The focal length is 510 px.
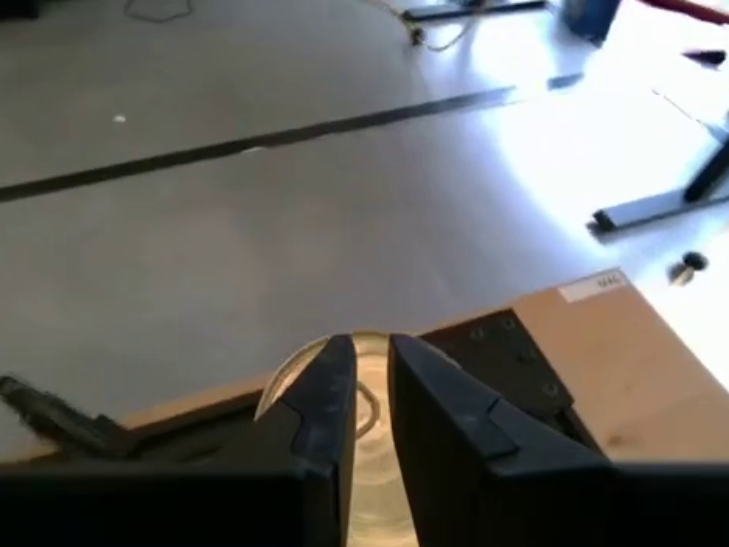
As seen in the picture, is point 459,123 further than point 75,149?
Yes

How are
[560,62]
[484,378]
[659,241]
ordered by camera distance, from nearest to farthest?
[484,378]
[659,241]
[560,62]

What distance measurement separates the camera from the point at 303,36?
210.0cm

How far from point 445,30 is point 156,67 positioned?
123.8 centimetres

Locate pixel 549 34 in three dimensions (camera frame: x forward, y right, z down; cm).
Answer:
(233.7, 82.4, -106.8)

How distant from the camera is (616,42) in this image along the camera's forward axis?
2359 mm

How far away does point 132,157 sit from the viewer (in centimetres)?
155.0

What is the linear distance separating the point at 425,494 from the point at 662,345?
29.1 cm

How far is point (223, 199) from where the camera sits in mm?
1483

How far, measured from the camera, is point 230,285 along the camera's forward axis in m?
1.299

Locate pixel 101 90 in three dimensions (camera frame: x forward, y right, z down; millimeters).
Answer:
(1738, -931, -648)

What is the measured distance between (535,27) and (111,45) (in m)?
1.834

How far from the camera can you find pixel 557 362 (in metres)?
0.304

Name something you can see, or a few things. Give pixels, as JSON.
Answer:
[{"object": "gold lid", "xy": [367, 404]}]

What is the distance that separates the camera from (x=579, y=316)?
32.8 cm

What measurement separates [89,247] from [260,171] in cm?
54.7

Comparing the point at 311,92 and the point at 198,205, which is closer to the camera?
the point at 198,205

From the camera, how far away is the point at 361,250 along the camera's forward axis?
4.692 feet
